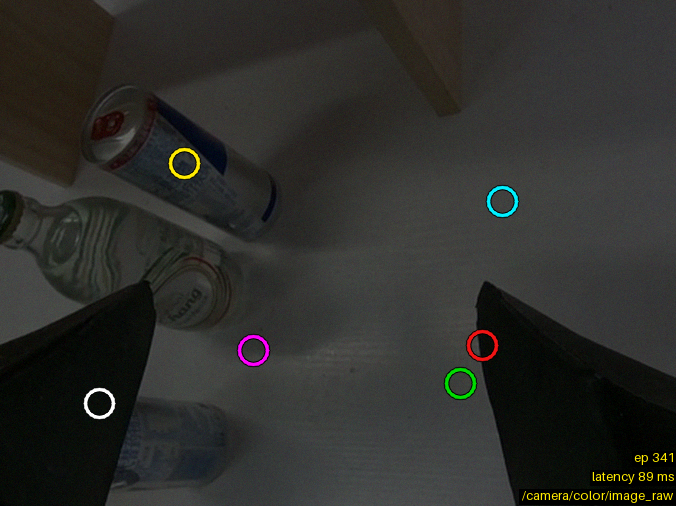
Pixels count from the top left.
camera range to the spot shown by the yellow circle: 12.8 inches
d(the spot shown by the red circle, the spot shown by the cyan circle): 7.8 inches
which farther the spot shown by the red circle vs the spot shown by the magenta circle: The spot shown by the magenta circle
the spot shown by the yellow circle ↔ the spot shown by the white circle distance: 8.9 inches
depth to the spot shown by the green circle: 12.1 inches
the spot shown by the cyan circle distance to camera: 12.8 inches
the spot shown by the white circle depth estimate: 4.6 inches
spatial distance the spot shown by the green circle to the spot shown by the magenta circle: 5.5 inches
